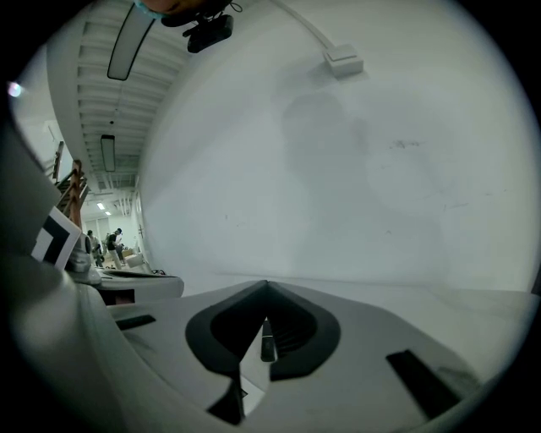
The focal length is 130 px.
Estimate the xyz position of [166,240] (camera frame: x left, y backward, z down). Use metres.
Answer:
(0.871, -0.900, 0.210)

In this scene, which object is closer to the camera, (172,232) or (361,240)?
(361,240)

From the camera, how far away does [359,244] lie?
25.3 centimetres

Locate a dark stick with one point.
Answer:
(266, 342)

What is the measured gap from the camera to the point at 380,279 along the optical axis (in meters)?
0.224

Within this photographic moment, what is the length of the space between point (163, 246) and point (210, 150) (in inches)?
42.32

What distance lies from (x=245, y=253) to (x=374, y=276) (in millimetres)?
387

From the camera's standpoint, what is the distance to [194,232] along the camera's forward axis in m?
0.609

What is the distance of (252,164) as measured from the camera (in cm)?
38.3

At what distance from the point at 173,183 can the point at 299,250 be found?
873 millimetres

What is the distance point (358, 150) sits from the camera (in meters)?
0.230

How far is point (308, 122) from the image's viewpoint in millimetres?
276

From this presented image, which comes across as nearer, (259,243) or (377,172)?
(377,172)

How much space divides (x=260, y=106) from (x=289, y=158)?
219 millimetres

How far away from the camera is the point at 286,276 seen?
35.9 cm

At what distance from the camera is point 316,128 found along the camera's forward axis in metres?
0.270

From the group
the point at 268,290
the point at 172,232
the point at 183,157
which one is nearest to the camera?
the point at 268,290

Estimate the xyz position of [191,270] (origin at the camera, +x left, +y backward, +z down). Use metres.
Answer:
(0.487, -0.687, 0.339)
